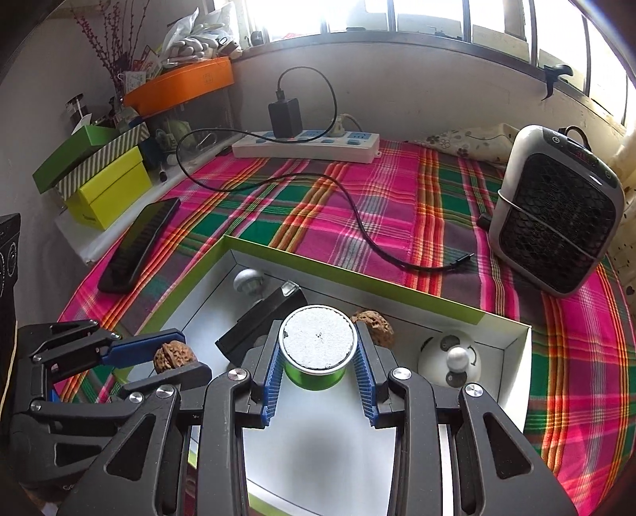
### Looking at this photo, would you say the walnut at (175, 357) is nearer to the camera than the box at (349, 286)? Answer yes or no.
Yes

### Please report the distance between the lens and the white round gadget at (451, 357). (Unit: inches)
About 4.6 inches

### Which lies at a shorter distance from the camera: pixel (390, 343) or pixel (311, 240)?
Pixel (390, 343)

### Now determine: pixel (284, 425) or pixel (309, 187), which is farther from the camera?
Pixel (309, 187)

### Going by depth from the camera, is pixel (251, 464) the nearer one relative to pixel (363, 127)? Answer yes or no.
Yes

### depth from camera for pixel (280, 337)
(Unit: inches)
About 4.0 inches

